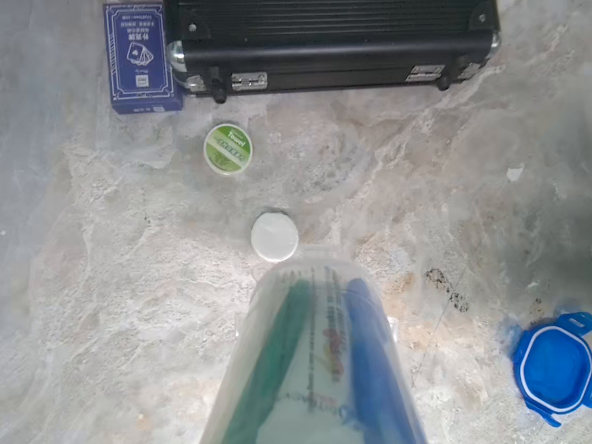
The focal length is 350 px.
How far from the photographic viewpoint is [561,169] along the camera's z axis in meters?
0.390

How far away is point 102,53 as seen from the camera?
382mm

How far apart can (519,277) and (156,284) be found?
1.228 ft

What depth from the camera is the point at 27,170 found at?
0.358 m

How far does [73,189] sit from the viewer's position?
0.357m

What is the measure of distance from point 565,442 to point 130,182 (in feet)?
1.674

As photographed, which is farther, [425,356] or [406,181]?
[406,181]

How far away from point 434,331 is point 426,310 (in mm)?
21

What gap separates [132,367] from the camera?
329mm

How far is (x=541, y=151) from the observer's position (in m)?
0.392

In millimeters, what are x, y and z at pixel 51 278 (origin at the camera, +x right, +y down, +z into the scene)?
(-231, 52, 340)

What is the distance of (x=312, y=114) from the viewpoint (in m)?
0.382

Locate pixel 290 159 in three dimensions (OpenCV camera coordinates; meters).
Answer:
(-0.005, -0.058, 0.373)

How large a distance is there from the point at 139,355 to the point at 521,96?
475 millimetres

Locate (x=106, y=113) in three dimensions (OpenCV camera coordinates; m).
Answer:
(-0.187, -0.098, 0.372)

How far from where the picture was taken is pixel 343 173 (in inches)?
14.72

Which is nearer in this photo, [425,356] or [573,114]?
[425,356]

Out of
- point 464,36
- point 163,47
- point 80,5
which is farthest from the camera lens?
point 80,5

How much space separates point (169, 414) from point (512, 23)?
20.91 inches

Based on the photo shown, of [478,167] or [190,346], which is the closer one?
[190,346]

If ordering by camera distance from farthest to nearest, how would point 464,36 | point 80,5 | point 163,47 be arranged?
point 80,5, point 163,47, point 464,36

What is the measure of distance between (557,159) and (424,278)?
7.83 inches

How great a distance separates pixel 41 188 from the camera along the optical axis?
356 mm
